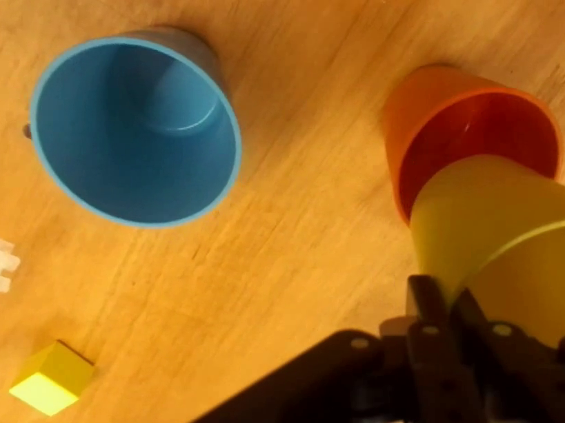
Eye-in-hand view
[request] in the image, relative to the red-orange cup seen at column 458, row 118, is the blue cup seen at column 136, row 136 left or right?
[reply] Left
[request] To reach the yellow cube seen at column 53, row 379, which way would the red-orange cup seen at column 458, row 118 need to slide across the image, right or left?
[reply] Left
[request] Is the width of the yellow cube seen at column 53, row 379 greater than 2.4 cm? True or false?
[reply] True
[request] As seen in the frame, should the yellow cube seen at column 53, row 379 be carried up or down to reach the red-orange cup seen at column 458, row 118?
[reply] Up
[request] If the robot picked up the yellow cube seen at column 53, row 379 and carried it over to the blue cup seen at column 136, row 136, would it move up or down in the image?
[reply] Up
